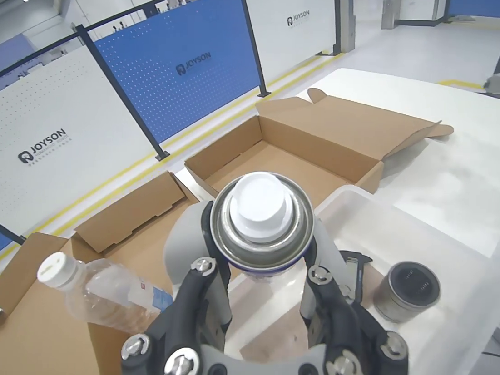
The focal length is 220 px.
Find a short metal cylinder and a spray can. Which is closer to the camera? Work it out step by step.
Short metal cylinder: pixel (409, 290), depth ≈ 21.8 cm
Spray can: pixel (261, 216), depth ≈ 8.9 cm
Compare the depths: 8.9 < 21.8
Closer: spray can
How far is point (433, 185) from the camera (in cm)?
37.3
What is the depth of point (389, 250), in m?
0.306
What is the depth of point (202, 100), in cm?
230.2
